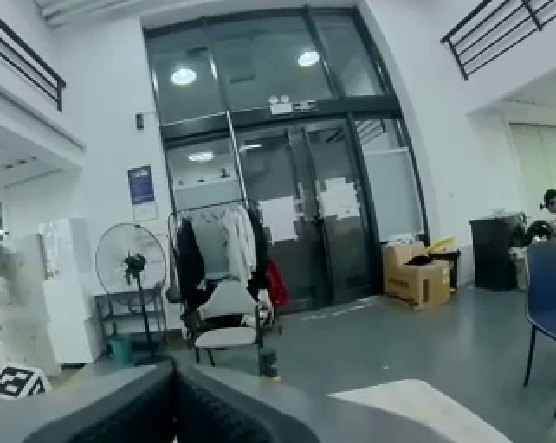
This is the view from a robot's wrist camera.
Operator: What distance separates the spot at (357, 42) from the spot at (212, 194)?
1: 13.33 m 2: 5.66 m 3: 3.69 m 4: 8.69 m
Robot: 3
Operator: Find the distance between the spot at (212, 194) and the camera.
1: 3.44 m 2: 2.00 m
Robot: 1
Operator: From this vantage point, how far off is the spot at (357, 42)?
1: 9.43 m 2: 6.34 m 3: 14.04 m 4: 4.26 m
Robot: 4
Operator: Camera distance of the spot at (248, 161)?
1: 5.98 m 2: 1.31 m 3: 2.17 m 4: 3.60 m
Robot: 4
